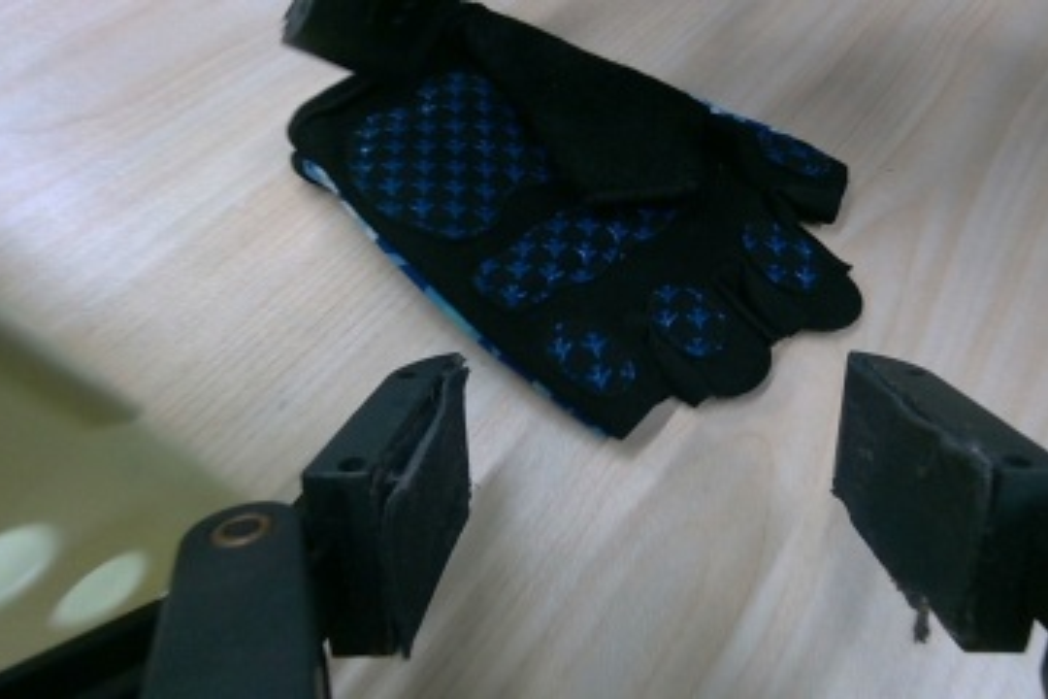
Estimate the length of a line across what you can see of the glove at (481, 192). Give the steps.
Actual size ≈ 12.4 cm
Edges: (297, 115), (801, 328)
Size in pixels = sqrt((801 - 297)^2 + (328 - 115)^2) = 547 px
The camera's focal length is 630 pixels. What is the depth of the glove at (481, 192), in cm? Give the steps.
Depth = focal length * actual size / size in pixels = 630 * 12.4 / 547 = 14.3 cm
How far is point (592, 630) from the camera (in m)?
0.107
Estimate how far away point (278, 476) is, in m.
0.117
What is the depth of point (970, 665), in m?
0.100
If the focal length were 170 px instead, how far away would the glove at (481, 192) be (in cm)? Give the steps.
Depth = focal length * actual size / size in pixels = 170 * 12.4 / 547 = 3.9 cm
